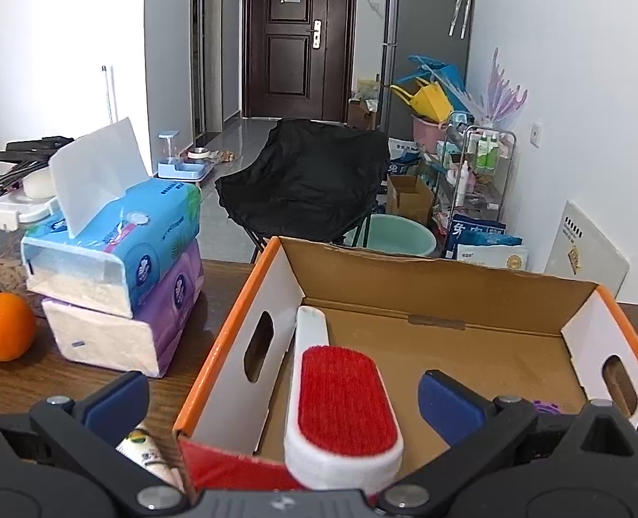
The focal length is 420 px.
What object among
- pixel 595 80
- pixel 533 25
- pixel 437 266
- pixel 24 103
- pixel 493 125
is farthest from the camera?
pixel 24 103

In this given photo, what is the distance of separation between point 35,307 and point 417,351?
14.77 inches

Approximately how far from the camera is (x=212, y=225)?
2245 mm

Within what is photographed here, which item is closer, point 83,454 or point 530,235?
point 83,454

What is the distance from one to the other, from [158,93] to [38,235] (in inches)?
103.38

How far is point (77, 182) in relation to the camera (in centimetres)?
26.2

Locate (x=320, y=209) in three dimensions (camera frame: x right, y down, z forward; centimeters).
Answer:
(0.5, -17.3, 148.7)

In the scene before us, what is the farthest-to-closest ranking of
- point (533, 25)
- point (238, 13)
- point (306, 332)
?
point (238, 13)
point (533, 25)
point (306, 332)

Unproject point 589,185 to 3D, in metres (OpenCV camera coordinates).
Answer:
(0.876, -0.240, 1.153)

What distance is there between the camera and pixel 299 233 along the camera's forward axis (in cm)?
137.1

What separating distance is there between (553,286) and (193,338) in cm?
34.6

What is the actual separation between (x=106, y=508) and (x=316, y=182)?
1589 millimetres

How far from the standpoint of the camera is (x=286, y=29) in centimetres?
403.3

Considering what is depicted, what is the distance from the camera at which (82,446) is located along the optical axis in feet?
0.218

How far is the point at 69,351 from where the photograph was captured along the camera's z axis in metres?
0.309

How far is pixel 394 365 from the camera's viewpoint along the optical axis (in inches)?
13.98

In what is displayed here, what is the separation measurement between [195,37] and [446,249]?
2.714 m

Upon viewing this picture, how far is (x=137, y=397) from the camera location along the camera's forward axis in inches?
4.63

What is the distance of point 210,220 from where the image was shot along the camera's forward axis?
2296 millimetres

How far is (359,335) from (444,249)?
159.0 centimetres

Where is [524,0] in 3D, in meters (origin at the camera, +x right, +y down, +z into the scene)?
(0.996, -1.216, 1.559)

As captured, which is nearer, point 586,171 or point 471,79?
point 586,171
